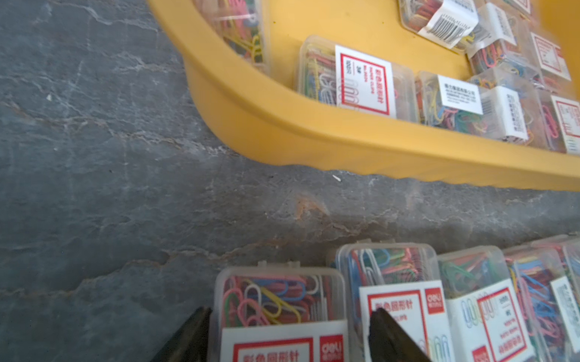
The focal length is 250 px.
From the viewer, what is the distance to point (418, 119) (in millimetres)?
144

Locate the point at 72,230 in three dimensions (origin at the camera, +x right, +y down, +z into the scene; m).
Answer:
(-0.083, 0.018, 0.097)

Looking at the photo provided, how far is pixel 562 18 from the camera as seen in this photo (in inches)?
9.33

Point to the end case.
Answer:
(280, 335)

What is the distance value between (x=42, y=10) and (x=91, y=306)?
0.401ft

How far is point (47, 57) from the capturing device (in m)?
0.11

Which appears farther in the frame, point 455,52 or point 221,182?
point 455,52

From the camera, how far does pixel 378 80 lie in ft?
0.44

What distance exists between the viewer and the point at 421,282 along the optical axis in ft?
0.39

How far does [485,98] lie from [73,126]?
0.24 metres

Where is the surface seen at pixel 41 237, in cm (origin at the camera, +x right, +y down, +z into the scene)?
(-9.1, 1.9, 9.4)

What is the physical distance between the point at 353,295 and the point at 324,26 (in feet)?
0.49

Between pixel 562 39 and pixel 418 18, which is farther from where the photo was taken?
pixel 562 39

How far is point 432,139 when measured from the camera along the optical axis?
0.07 meters

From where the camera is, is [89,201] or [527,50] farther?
[527,50]

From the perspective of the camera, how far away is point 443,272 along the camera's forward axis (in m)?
0.13

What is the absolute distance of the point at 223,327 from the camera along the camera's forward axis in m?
0.08

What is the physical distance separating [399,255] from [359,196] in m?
0.04
